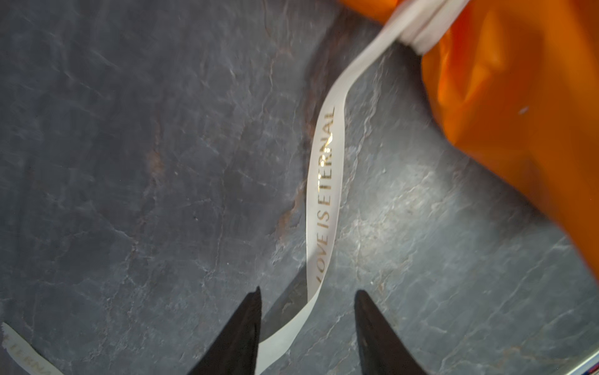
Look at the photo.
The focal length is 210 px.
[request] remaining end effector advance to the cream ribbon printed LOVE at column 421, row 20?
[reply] About 2 inches.
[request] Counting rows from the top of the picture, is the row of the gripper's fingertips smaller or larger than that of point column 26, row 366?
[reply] The row number is smaller for the gripper's fingertips.
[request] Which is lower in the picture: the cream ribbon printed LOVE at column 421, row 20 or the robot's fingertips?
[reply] In the picture, the robot's fingertips appear lower than the cream ribbon printed LOVE at column 421, row 20.
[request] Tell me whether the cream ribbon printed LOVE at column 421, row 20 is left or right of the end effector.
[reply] Looks like right.
